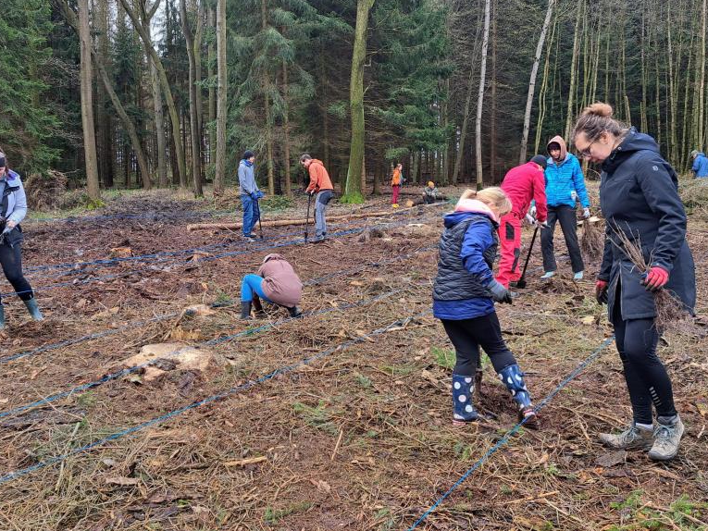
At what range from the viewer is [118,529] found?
2.53 metres

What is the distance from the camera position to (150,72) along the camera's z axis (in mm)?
30763

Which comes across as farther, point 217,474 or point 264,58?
point 264,58

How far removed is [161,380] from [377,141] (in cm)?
2028

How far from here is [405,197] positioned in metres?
22.7

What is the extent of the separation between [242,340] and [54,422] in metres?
1.87

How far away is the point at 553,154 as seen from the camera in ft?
23.6

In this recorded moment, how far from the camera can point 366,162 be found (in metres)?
25.3

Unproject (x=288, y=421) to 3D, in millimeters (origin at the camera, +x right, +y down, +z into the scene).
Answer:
(-433, 1019, 3557)

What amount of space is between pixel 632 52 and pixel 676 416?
35.5 meters

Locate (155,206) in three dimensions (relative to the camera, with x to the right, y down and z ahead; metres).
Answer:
(-7.34, -2.16, 19.70)

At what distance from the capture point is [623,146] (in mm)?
3072

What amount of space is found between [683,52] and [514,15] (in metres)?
9.32

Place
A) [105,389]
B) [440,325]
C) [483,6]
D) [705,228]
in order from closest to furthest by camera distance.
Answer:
[105,389] → [440,325] → [705,228] → [483,6]

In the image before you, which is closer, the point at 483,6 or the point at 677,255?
the point at 677,255

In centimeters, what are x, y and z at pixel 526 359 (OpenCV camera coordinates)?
(147, 81, 484)

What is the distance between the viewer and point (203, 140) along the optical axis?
1463 inches

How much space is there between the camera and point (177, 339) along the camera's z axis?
5022mm

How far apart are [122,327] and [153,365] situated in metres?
1.47

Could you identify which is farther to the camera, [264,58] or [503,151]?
[503,151]

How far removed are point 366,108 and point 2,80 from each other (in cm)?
1330

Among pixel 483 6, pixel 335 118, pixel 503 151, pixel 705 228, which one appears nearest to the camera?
pixel 705 228

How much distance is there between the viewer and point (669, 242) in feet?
9.44
